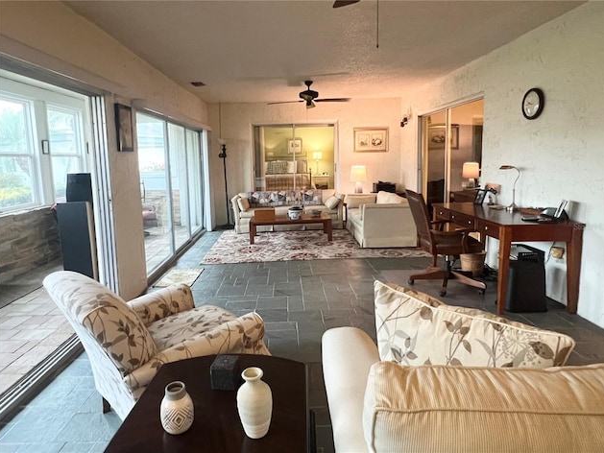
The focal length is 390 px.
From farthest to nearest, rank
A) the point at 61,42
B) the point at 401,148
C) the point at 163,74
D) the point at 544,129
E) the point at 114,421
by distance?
the point at 401,148 → the point at 163,74 → the point at 544,129 → the point at 61,42 → the point at 114,421

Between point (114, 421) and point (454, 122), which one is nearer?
point (114, 421)

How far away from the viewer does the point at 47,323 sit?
332 cm

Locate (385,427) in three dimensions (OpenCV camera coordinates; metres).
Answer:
(0.14, 0.35, 0.68)

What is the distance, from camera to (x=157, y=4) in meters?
2.87

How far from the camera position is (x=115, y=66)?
363cm

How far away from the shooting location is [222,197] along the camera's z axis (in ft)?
27.3

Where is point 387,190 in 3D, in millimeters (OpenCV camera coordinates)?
(1697, -716, 7799)

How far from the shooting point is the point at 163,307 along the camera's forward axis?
2341mm

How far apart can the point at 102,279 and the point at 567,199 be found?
4.15 meters

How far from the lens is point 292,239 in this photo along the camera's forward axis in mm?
6543

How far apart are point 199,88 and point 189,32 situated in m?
2.88

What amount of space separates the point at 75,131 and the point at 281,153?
384cm

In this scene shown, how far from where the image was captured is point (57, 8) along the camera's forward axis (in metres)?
2.68

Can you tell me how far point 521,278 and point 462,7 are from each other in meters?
2.27

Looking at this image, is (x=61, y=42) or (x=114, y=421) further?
(x=61, y=42)

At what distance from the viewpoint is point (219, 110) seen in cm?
803

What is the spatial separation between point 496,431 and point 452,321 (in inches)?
17.0

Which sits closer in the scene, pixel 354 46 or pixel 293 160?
pixel 354 46

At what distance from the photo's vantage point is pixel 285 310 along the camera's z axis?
3.50 meters

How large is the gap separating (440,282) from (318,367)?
2.23 m

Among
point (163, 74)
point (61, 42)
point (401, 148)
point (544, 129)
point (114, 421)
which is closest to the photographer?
point (114, 421)

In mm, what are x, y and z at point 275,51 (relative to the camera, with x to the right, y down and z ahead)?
(-289, -1882, 4215)
